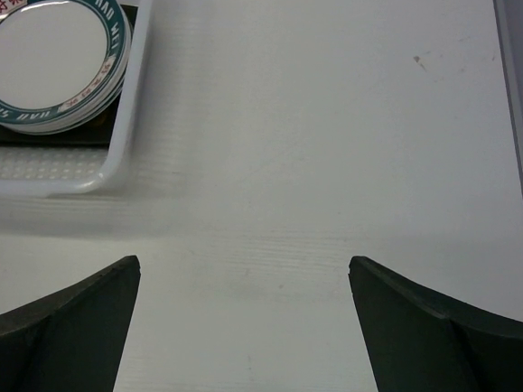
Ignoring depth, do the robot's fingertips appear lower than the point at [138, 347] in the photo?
No.
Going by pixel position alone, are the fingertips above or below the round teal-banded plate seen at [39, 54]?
Below.
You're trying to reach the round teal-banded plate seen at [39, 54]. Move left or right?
Left.
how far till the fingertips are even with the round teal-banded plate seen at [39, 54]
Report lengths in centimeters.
About 34.1 cm.
